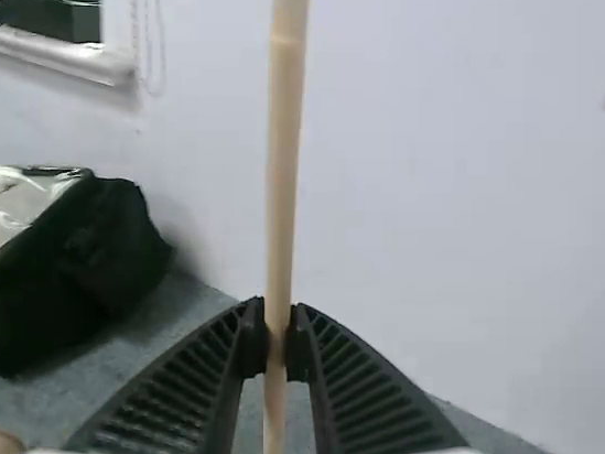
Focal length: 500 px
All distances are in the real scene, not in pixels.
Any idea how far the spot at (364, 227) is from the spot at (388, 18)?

about 22.0 centimetres

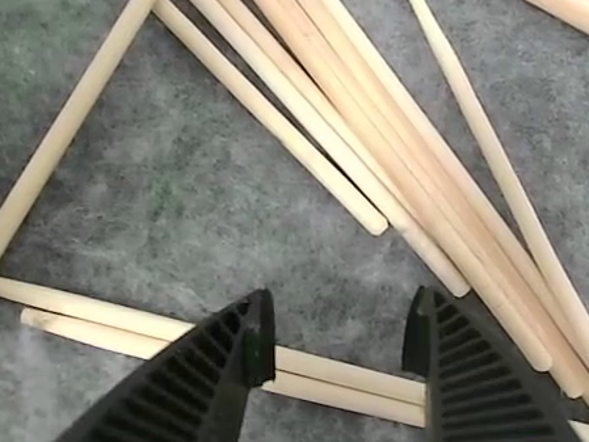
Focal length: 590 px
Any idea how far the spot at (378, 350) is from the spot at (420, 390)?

about 1.5 centimetres

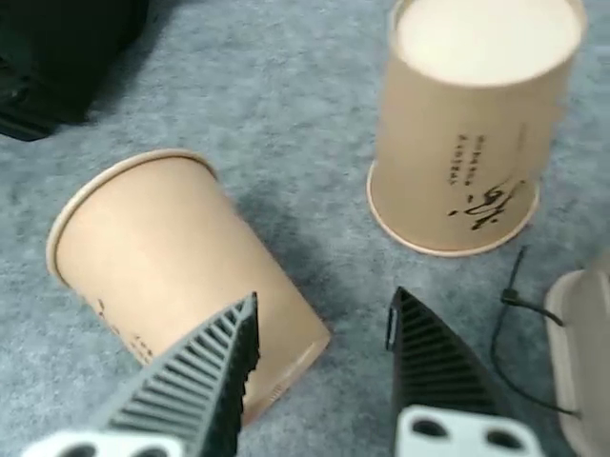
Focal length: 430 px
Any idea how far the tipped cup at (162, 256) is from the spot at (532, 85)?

about 12.6 centimetres

